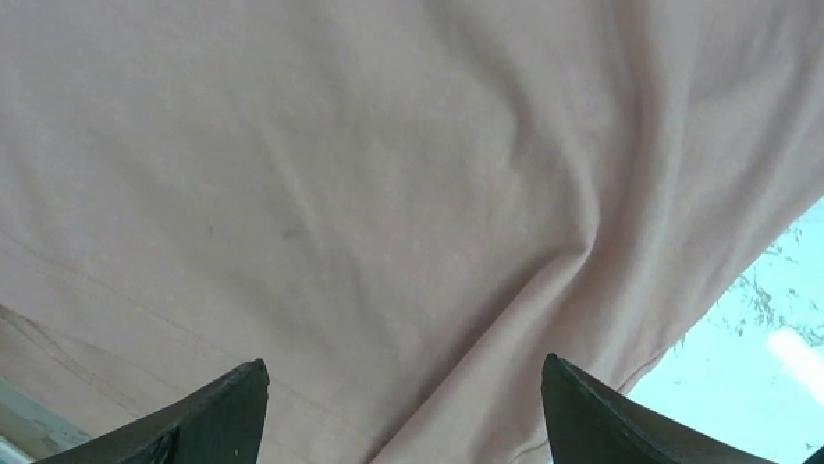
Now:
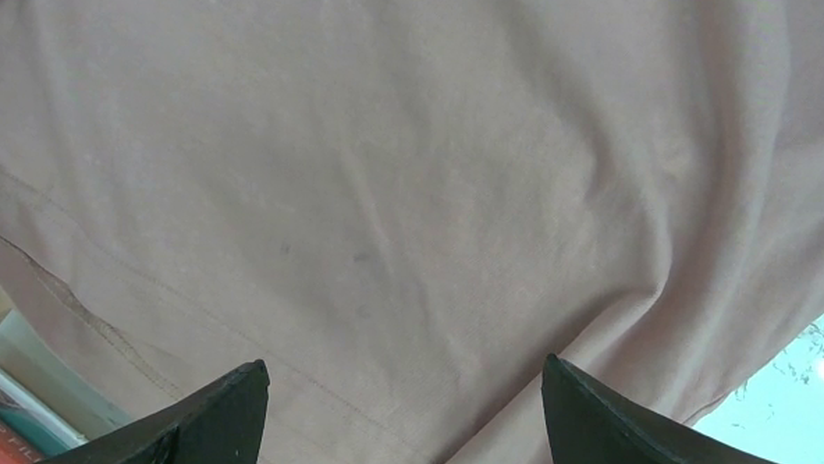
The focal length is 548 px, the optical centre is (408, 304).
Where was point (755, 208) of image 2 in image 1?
[676, 161]
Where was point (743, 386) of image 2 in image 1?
[681, 342]
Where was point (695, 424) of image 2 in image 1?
[636, 383]
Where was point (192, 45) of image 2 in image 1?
[95, 19]
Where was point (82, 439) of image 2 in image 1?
[2, 441]
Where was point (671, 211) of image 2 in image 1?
[596, 168]
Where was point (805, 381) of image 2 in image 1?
[739, 333]
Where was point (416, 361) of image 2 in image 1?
[353, 337]
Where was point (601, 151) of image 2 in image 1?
[522, 111]
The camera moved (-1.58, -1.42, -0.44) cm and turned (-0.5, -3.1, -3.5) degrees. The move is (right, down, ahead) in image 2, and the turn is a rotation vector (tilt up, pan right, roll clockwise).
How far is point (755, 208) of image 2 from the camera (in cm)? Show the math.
Match in image 1: (676, 161)
Lens distortion: small
Without the rotation = (676, 161) rotated by (0.5, 3.1, 3.5) degrees = (723, 170)
Shift in y = 170 - 208 = -38 px
Pixels from centre = 170 - 304 = -134 px
Depth = (focal length · move down - pixels from centre · move ahead) / shift = (548 · (-1.42) - (-134) · (-0.44)) / (-38) = (-778.16 - 58.96) / (-38) = -837.12 / (-38) = 22.0 cm
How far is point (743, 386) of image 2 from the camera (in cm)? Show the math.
Match in image 1: (681, 342)
Lens distortion: small
Without the rotation = (681, 342) rotated by (0.5, 3.1, 3.5) degrees = (716, 356)
Shift in y = 356 - 386 = -30 px
Pixels from centre = 356 - 304 = 52 px
Depth = (focal length · move down - pixels from centre · move ahead) / shift = (548 · (-1.42) - 52 · (-0.44)) / (-30) = (-778.16 - (-22.88)) / (-30) = -755.28 / (-30) = 25.2 cm
